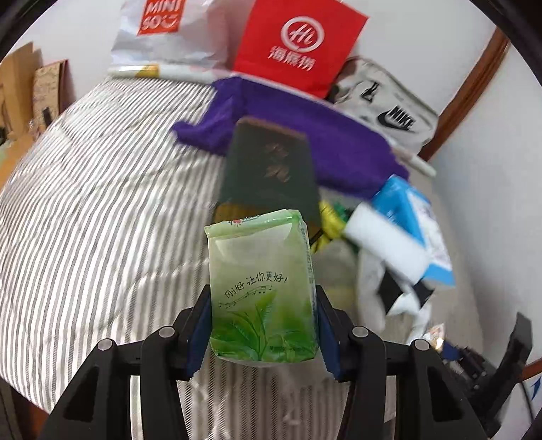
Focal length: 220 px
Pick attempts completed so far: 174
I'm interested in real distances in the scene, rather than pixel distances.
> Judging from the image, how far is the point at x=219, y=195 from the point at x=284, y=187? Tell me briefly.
Straight line: 2 inches.
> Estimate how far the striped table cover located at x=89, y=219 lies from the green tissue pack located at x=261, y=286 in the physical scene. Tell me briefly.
~7 inches
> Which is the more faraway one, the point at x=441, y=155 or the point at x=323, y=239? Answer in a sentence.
I'd go with the point at x=441, y=155.
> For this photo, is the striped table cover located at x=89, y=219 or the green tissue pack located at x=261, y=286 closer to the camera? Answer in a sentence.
The green tissue pack is nearer.
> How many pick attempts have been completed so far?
So far, 174 pick attempts have been completed.
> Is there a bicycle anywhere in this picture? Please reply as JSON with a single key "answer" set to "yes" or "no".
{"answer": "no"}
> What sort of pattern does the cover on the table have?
It has thin dark stripes on a light background.
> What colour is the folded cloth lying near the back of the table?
The folded cloth is purple.
